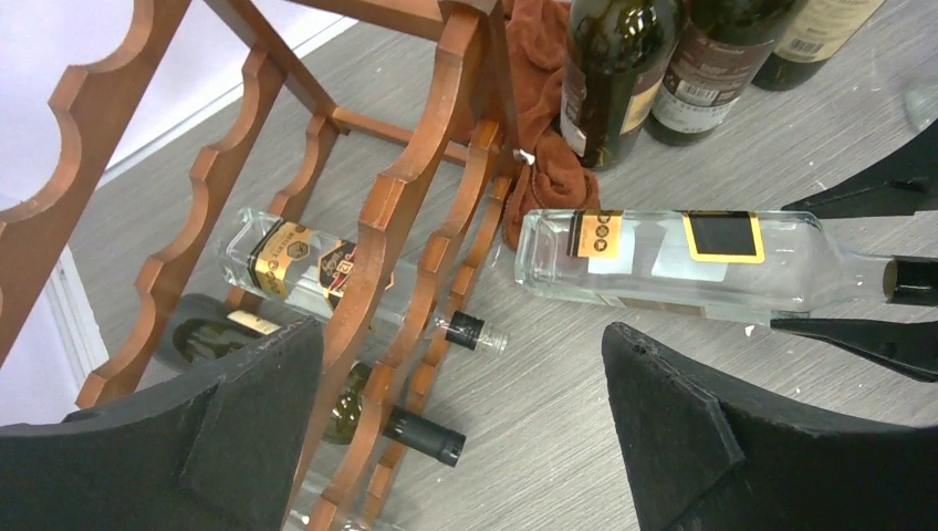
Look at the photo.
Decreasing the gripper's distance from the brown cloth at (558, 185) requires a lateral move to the right.
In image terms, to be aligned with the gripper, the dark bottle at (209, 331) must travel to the right.
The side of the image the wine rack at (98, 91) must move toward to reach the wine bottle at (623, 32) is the right.
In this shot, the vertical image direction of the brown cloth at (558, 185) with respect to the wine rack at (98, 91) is down.
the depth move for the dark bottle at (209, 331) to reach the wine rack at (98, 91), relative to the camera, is closer
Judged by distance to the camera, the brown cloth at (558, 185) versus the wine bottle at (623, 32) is farther.
